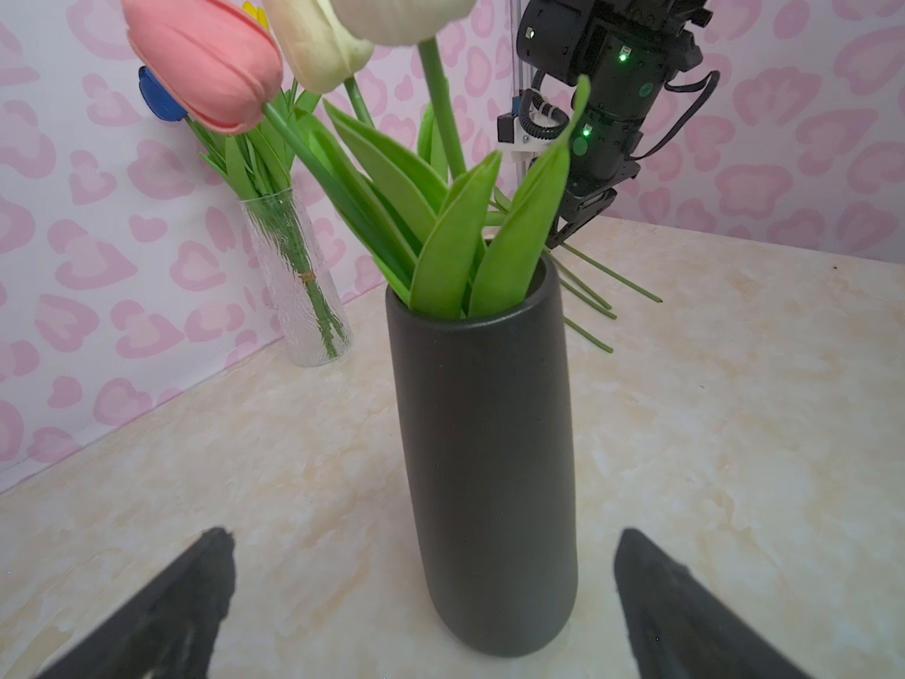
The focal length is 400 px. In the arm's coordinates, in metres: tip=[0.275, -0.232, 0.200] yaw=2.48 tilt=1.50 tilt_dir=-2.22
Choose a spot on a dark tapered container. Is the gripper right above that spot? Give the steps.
Dark tapered container: pixel (479, 372)
Spot straight below the gripper: below the image
Error right in the image ≈ 0.023 m
Error up in the image ≈ 0.056 m
Image right, in the arm's axes = (cos(yaw), sin(yaw)) = (cos(2.48), sin(2.48)) = (-0.789, 0.614)
Image up, in the arm's axes = (-sin(yaw), cos(yaw)) = (-0.614, -0.789)
Move = error right × image right + error up × image up = 0.023 × (-0.789, 0.614) + 0.056 × (-0.614, -0.789) = (-0.053, -0.030) m
Target = tip + move = (0.275, -0.232) + (-0.053, -0.030) = (0.222, -0.262) m
Distance to move = √((-0.053)² + (-0.030)²) = 0.061 m
Lined up (within 0.02 m)? 0.061 ≥ 0.02, so no
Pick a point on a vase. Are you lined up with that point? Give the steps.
Vase: pixel (298, 278)
Spot straight below the gripper: below the image
Error right in the image ≈ -0.149 m
Error up in the image ≈ 0.371 m
Image right, in the arm's axes = (cos(yaw), sin(yaw)) = (cos(2.48), sin(2.48)) = (-0.789, 0.614)
Image up, in the arm's axes = (-sin(yaw), cos(yaw)) = (-0.614, -0.789)
Move = error right × image right + error up × image up = -0.149 × (-0.789, 0.614) + 0.371 × (-0.614, -0.789) = (-0.110, -0.384) m
Target = tip + move = (0.275, -0.232) + (-0.110, -0.384) = (0.165, -0.616) m
Distance to move = √((-0.110)² + (-0.384)²) = 0.399 m
Lined up (within 0.02 m)? 0.399 ≥ 0.02, so no
